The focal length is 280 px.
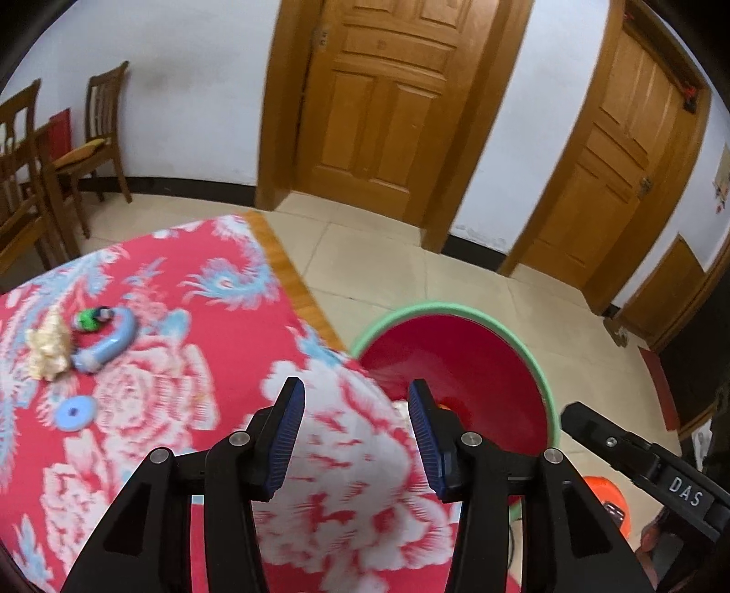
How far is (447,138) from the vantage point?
3.744ft

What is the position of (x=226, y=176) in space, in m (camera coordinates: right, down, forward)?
(-0.696, -0.713, 1.238)

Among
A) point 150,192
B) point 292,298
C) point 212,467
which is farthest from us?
point 150,192

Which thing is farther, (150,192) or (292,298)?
(150,192)

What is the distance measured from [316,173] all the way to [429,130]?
0.65 m

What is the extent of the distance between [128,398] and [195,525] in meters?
0.10

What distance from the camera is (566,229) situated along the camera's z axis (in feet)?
4.32

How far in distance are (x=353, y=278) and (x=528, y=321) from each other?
2.877 feet

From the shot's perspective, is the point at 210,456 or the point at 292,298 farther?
the point at 292,298

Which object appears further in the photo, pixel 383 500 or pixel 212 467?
pixel 383 500

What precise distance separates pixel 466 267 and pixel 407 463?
135.7cm

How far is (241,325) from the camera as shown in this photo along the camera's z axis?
221mm

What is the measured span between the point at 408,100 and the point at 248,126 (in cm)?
76.5

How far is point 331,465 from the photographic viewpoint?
16.4 cm

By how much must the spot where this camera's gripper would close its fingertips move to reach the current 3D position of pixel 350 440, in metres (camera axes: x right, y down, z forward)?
(-0.005, 0.053, 0.048)

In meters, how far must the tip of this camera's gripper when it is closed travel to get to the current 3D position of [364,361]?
0.17

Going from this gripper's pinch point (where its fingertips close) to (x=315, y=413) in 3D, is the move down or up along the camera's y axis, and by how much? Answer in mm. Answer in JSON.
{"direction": "down", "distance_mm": 36}

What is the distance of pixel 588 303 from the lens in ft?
4.93

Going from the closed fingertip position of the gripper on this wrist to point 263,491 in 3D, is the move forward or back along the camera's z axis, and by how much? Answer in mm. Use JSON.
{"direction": "back", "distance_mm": 68}

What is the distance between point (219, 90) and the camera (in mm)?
887

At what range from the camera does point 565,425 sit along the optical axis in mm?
117

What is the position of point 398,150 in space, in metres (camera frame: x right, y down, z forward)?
(0.204, -0.820, 1.255)

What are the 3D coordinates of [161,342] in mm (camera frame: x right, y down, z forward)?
(-163, 25, 191)

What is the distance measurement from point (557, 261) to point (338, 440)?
189.3 centimetres

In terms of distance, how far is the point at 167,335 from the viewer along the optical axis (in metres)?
0.20

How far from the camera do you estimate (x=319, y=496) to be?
0.486 feet

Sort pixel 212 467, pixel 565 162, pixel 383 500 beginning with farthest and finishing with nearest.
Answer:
1. pixel 565 162
2. pixel 383 500
3. pixel 212 467
